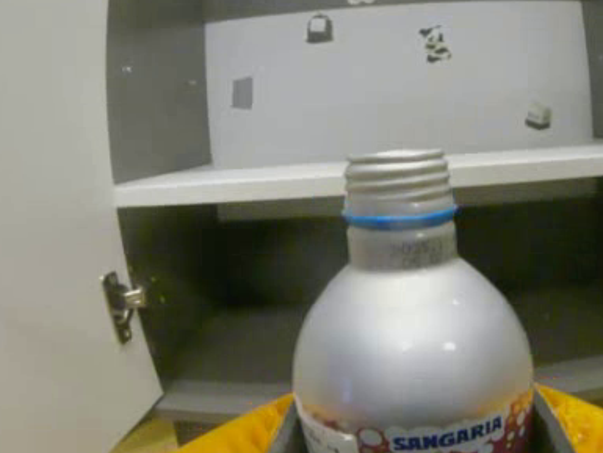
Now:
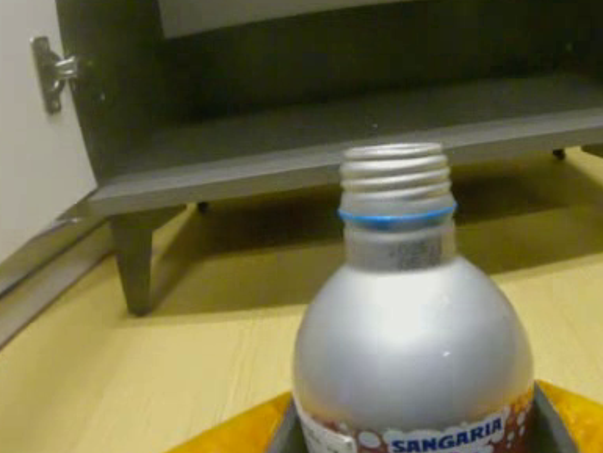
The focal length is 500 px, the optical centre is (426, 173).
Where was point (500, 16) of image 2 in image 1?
[548, 220]
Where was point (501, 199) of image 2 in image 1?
hidden
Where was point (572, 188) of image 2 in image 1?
hidden
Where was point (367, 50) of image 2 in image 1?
hidden
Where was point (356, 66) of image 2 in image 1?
hidden
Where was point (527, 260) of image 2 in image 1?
out of view
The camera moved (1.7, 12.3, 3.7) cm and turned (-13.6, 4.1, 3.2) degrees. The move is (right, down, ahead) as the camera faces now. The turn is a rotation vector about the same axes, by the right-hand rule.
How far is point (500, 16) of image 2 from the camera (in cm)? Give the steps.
In image 1: (548, 220)
Lens distortion: too large to triangulate
Depth by eye: about 54.9 cm
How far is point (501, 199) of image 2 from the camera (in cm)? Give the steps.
In image 1: hidden, so can't triangulate
Depth by eye: about 50.7 cm
